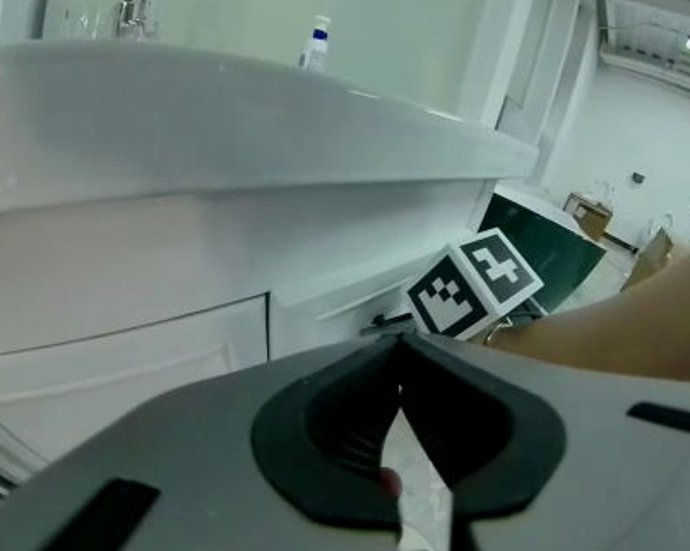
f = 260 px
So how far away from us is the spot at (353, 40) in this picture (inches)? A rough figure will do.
23
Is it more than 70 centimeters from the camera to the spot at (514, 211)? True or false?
False.
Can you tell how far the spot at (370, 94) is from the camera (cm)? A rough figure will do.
10
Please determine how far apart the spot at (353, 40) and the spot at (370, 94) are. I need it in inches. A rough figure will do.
31
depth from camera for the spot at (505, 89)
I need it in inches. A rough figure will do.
36
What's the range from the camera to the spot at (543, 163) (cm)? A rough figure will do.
204
